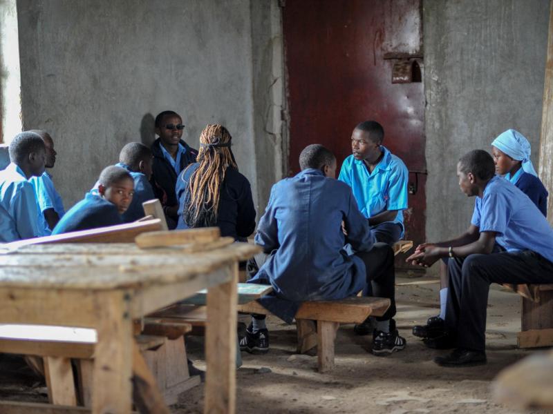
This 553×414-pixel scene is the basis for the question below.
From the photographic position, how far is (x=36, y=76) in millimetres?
6023

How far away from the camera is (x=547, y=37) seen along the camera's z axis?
23.6ft

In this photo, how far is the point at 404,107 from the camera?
8.10 metres

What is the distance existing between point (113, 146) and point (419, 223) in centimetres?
326

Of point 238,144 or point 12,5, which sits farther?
point 238,144

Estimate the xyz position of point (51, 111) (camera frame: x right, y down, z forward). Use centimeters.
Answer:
(-175, -75, 615)

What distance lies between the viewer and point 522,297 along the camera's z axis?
5438 millimetres

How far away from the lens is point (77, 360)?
4.18 metres

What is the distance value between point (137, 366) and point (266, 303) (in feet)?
6.38

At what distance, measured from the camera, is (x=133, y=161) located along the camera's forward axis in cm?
601

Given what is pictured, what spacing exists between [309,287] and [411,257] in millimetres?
859

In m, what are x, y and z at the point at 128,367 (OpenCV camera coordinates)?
(-0.51, 0.56, 2.73)

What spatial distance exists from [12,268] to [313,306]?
7.79ft

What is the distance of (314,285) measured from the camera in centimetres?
488

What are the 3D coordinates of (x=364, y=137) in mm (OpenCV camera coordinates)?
(657, -518, 5891)

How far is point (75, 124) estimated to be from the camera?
637 cm

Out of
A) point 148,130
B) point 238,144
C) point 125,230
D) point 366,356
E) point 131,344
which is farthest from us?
point 238,144

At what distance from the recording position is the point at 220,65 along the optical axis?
26.8 ft

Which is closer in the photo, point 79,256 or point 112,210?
point 79,256

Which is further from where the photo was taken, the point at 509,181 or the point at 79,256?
the point at 509,181

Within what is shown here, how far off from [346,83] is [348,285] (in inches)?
153

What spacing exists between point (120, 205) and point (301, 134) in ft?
14.7

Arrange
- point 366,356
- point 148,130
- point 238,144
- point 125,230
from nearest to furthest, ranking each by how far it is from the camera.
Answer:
point 125,230
point 366,356
point 148,130
point 238,144
